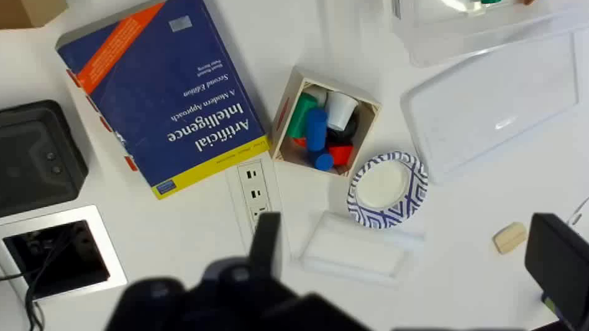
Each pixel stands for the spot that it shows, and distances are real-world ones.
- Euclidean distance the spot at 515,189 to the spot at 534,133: 12.1 cm
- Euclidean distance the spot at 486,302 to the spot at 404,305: 21.8 cm
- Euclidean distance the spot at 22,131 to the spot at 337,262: 55.6 cm
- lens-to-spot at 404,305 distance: 97.2 cm
